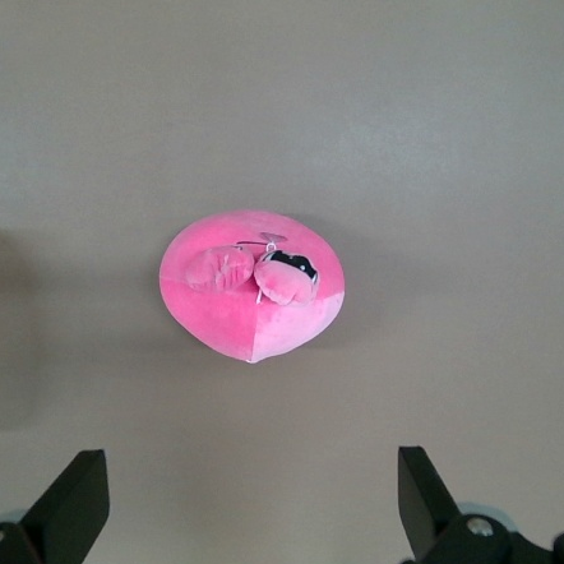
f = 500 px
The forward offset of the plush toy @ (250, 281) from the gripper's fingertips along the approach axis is 26.6 centimeters.
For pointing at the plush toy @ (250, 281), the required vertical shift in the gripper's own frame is up.
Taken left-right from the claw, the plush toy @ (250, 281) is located 1.7 centimeters to the left.
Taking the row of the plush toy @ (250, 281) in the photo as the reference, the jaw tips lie below it.
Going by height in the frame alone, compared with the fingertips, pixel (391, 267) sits higher.
